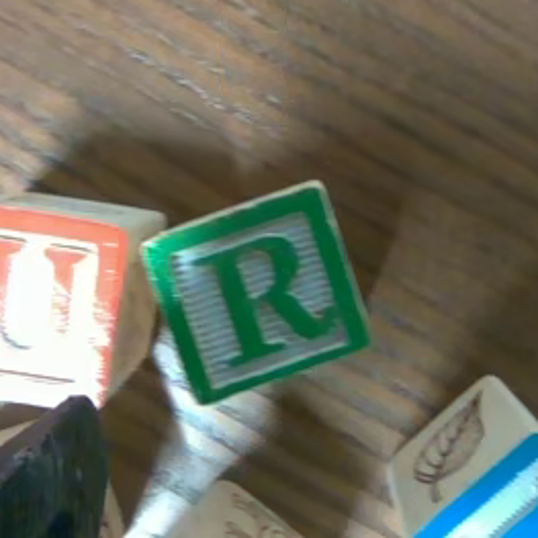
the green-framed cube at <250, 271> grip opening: 3.0 centimetres.
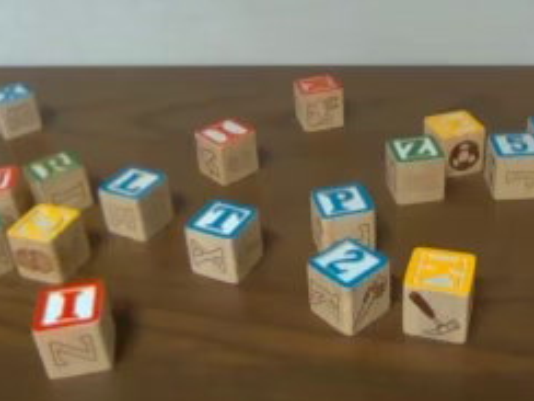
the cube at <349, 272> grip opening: 3.8 centimetres.
